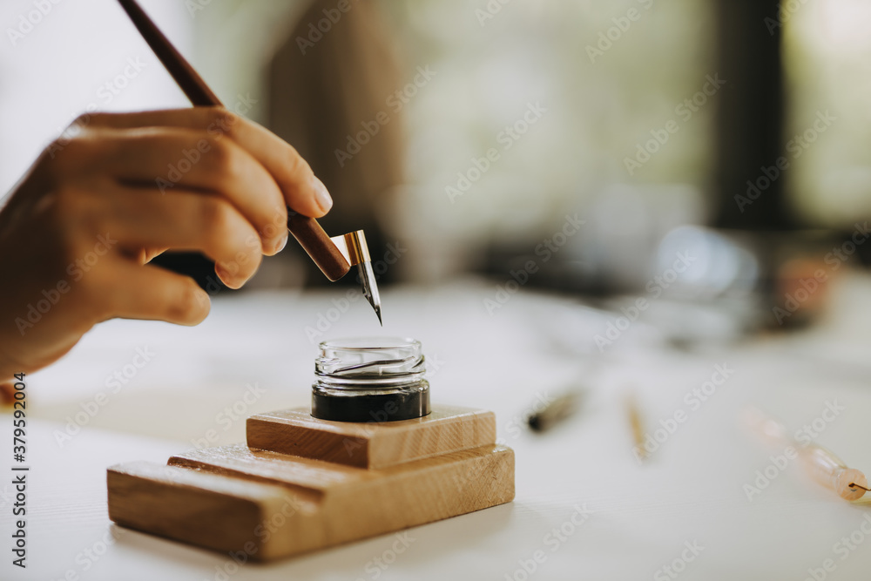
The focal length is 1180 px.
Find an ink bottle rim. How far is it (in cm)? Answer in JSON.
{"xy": [370, 380], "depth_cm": 39.1}
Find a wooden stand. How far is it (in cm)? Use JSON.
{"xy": [316, 483], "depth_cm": 35.4}
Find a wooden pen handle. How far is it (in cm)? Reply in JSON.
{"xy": [318, 246], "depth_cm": 39.2}
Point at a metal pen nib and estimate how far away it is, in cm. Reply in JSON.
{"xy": [363, 264], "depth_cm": 40.4}
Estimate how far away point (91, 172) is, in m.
0.360
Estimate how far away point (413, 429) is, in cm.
38.1
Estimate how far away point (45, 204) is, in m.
0.360
